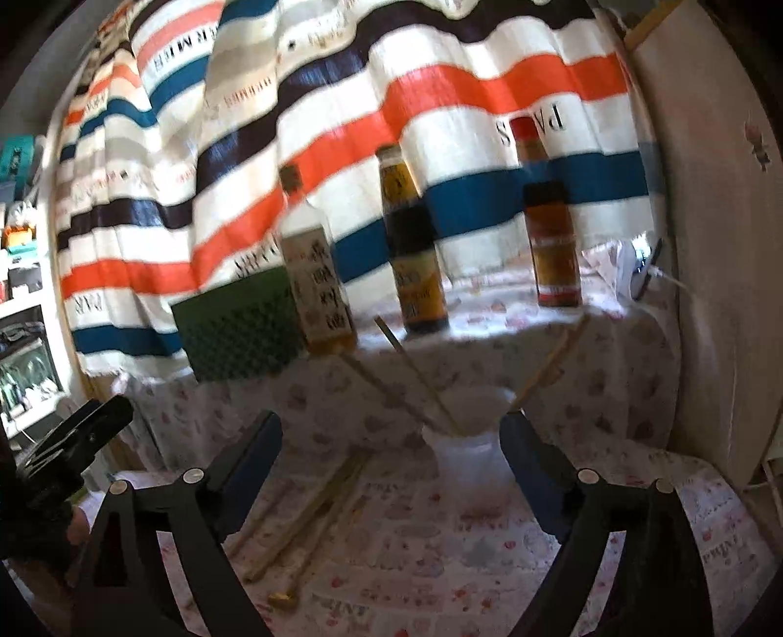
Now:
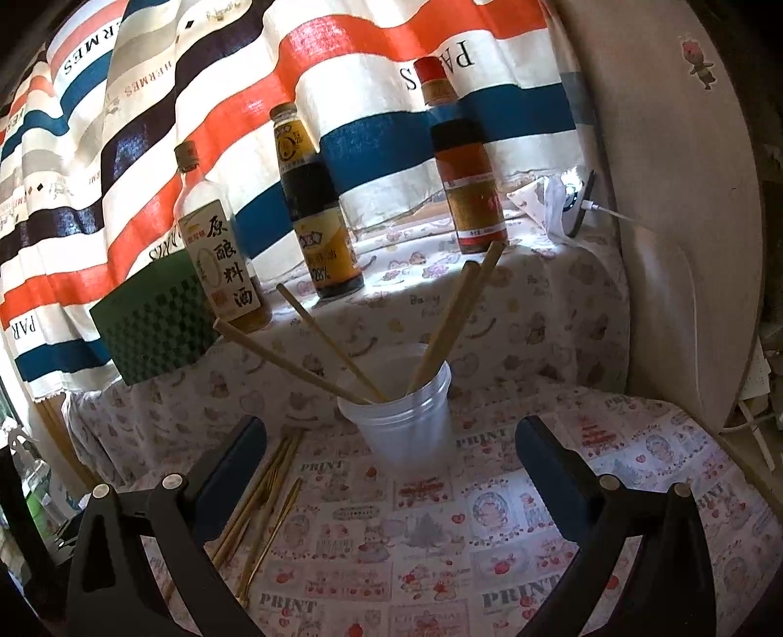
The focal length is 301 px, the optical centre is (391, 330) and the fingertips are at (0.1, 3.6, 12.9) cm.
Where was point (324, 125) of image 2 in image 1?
[429, 173]
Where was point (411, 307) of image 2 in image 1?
[493, 352]
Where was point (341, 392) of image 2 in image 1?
[429, 421]
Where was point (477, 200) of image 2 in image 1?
[560, 259]
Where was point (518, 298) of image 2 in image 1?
[586, 353]
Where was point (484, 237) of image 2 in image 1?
[562, 295]
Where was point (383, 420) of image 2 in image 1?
[460, 451]
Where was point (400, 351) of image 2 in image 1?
[479, 390]
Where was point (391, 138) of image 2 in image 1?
[488, 193]
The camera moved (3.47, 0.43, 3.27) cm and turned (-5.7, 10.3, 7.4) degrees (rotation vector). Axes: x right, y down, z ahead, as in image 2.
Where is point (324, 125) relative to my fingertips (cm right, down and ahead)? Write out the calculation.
Match in image 1: (429, 173)
Lens distortion: too large to triangulate
Depth ≈ 23.7 cm
Right of the camera ≈ -6.5 cm
Down from the camera ≈ -19.9 cm
From the fingertips = (right, down, depth) − fingertips = (-6.5, -19.9, 23.7) − (0.1, 3.6, 12.9) = (-6.6, -23.5, 10.8) cm
Would the fingertips close on that exact spot? no
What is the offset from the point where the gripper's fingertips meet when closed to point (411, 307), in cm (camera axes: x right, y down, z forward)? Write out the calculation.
Match in image 1: (493, 352)
Lens distortion: too large to triangulate
Depth ≈ 30.8 cm
Right of the camera = (x − centre x) × depth / focal length = (411 − 391) × 30.8 / 301 = 2.0 cm
Down from the camera = (y − centre y) × depth / focal length = (307 − 330) × 30.8 / 301 = -2.4 cm
From the fingertips = (right, down, depth) − fingertips = (2.0, -2.4, 30.8) − (0.1, 3.6, 12.9) = (1.9, -6.0, 17.9) cm
Would the fingertips close on that exact spot? no
